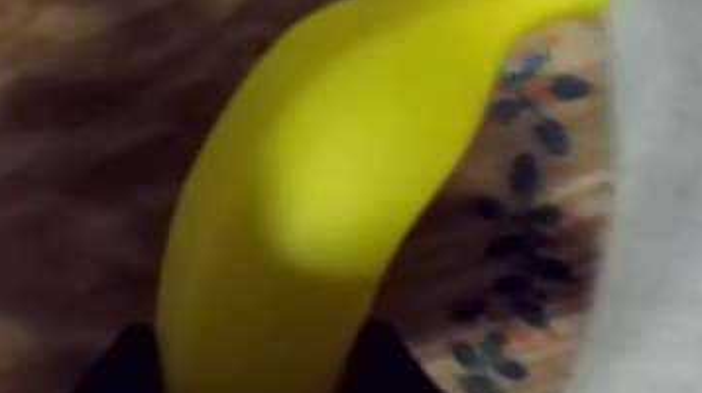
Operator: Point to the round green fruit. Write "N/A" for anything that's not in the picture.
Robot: N/A
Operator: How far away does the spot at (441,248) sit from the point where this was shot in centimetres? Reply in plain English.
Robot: The image puts the spot at (441,248) at a depth of 15 centimeters.
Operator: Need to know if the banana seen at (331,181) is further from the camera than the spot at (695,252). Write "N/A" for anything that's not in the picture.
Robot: no
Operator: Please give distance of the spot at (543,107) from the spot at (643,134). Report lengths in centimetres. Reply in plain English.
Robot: The distance from the spot at (543,107) to the spot at (643,134) is 3 centimeters.
